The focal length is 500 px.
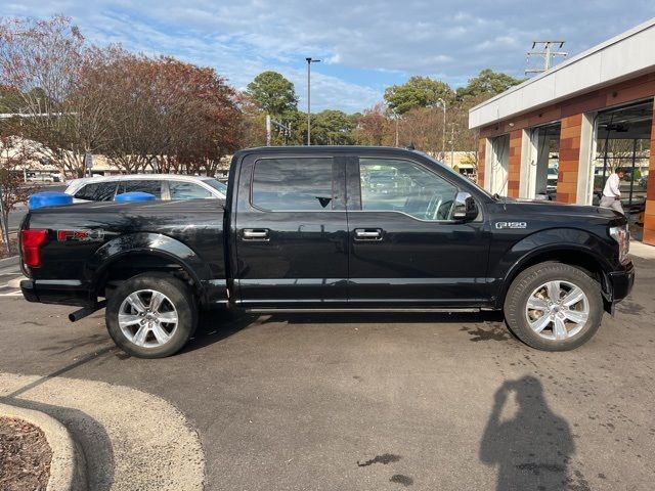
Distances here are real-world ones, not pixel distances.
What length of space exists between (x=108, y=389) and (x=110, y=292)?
1131mm

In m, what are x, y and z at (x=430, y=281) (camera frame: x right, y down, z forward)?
(0.96, 0.34, 4.65)

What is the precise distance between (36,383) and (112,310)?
83 centimetres

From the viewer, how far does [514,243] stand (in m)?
4.59

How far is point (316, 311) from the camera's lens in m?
4.77

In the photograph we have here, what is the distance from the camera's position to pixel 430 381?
415 centimetres

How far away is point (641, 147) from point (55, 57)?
25.6m

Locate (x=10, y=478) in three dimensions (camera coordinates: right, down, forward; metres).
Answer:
(-1.75, 1.29, 2.77)

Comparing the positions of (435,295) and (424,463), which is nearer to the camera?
(424,463)

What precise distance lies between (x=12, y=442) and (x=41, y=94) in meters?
15.6

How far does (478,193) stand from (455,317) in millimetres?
1698

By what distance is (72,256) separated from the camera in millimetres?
4594

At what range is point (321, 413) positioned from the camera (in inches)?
143

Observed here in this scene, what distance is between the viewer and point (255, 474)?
9.70 feet

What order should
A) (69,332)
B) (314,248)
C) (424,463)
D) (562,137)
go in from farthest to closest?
(562,137) > (69,332) > (314,248) > (424,463)

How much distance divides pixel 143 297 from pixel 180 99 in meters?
20.4

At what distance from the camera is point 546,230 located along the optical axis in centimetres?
460

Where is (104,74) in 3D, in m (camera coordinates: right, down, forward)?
(-7.89, -6.08, 17.72)

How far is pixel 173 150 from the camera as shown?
25.7 m

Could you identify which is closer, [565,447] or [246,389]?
[565,447]

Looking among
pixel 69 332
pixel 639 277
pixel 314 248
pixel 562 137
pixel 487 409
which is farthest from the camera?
pixel 562 137

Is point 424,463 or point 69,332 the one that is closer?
point 424,463

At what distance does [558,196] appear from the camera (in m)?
16.0
